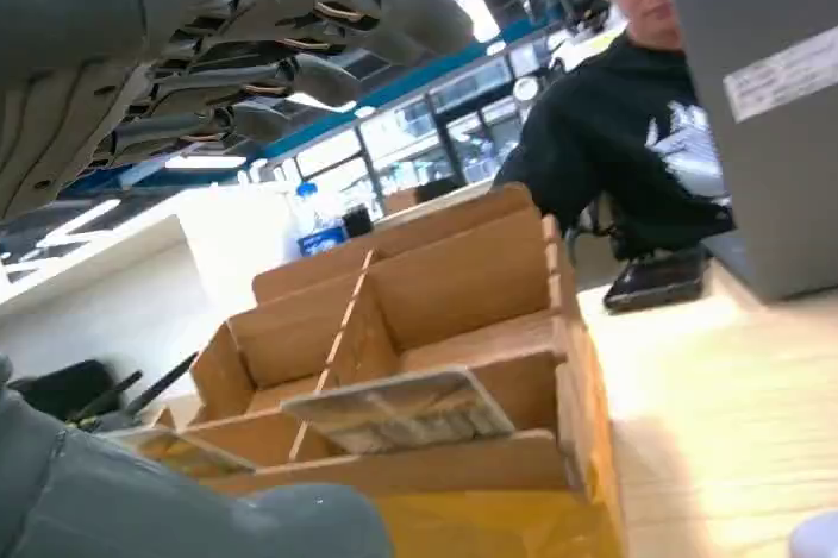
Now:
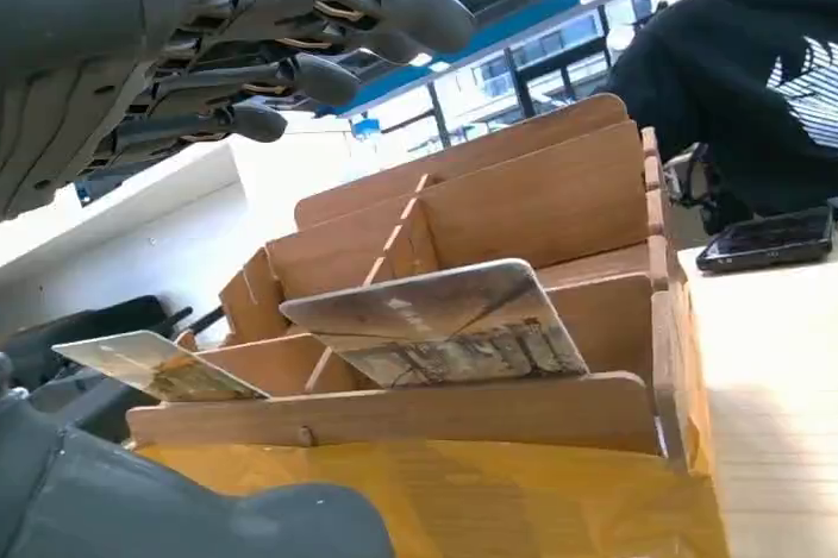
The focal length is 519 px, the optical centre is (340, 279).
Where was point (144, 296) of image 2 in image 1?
[88, 361]
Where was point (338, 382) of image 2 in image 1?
[315, 450]
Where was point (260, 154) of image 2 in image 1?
[208, 221]
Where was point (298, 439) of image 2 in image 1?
hidden
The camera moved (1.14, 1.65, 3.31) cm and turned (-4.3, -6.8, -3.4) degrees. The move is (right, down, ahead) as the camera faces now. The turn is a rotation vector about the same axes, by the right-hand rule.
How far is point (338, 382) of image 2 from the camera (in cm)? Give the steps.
Match in image 1: (315, 450)
Lens distortion: small
Corrected for the turn = (315, 450) rotated by (4.3, 6.8, 3.4) degrees = (368, 408)
Disparity in x = 368 - 338 = 30 px
Pixels from centre = 368 - 340 = 28 px
Depth = (focal length * move right - pixels from centre * move ahead) / disparity = (519 * 1.14 - 28 * 3.31) / 30 = (591.66 - 92.68) / 30 = 498.98 / 30 = 16.6 cm
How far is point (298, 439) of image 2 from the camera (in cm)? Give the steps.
Match in image 1: hidden, so can't triangulate
Estimated depth ≈ 15.3 cm
